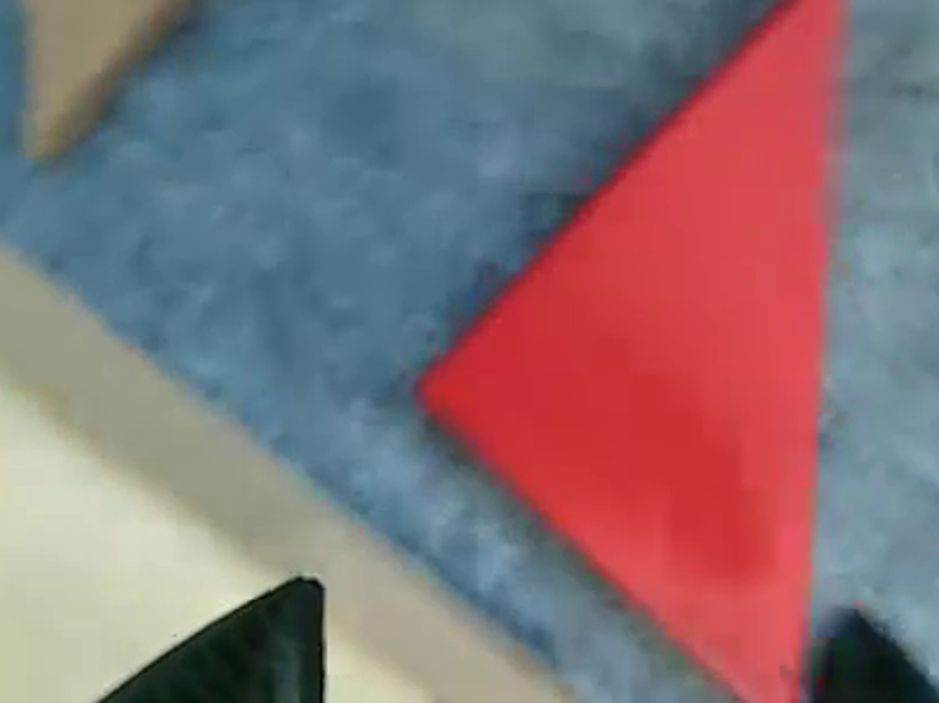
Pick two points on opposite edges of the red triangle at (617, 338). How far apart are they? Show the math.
Physical size ≈ 4.4 cm
Opposite edges: (470, 329), (822, 352)
Size in the image = √((822 − 470)² + (352 − 329)²) = 353 px
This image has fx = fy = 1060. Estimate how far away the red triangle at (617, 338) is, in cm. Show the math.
Distance = focal length × physical size / size in the image = 1060 × 4.4 / 353 = 13.2 cm
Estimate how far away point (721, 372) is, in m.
0.131
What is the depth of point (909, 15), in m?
0.128
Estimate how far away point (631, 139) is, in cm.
13.1
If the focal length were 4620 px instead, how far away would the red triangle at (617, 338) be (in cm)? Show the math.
Distance = focal length × physical size / size in the image = 4620 × 4.4 / 353 = 57.6 cm
